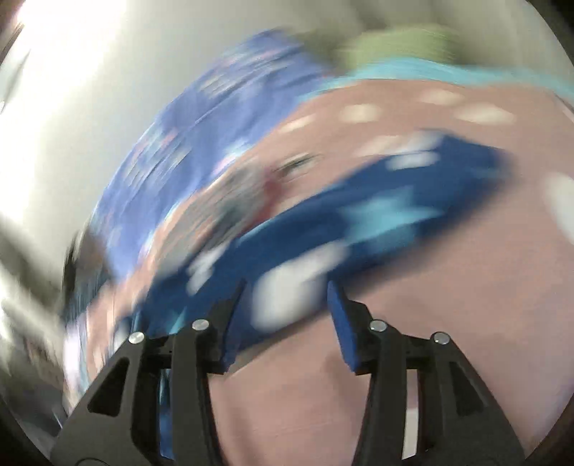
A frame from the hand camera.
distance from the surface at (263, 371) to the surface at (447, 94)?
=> Straight-line distance, the surface at (263, 371) to the surface at (447, 94): 53.1 centimetres.
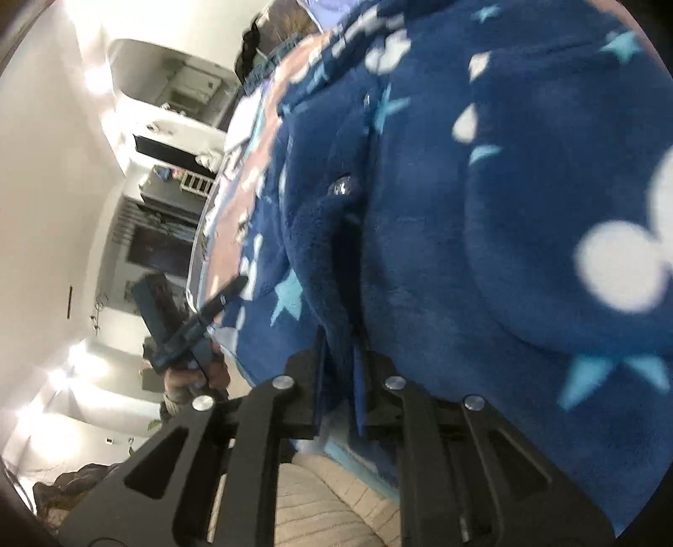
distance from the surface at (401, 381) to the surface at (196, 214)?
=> Straight-line distance, the surface at (401, 381) to the surface at (196, 214): 491.8 centimetres.
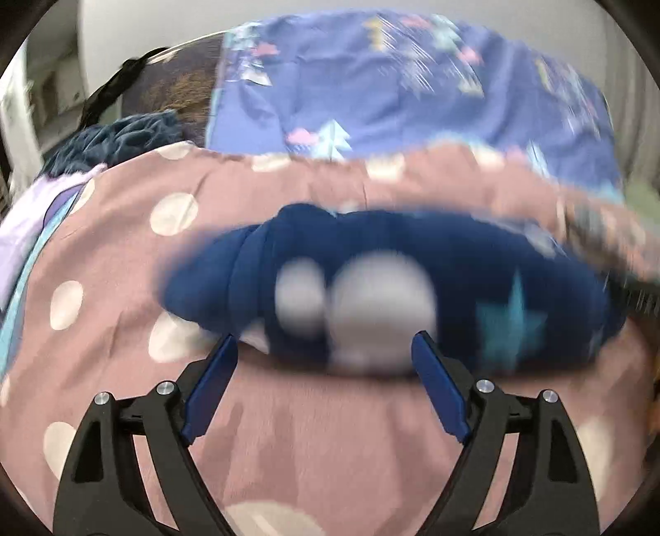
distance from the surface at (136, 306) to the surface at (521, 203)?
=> Straight-line distance, the surface at (136, 306) to the surface at (521, 203): 47.6 centimetres.
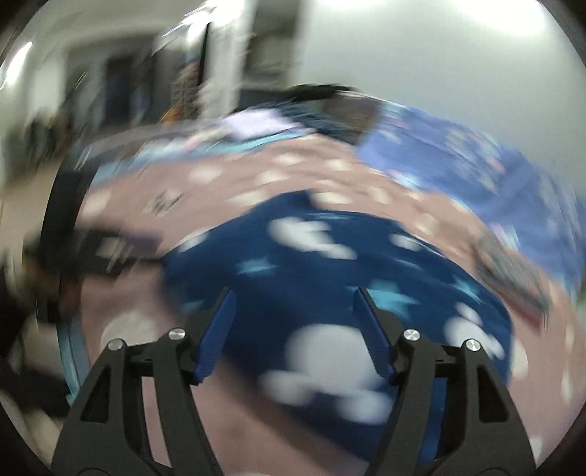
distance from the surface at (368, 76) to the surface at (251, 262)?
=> Straight-line distance, the surface at (368, 76) to the surface at (251, 262): 161.2 centimetres.
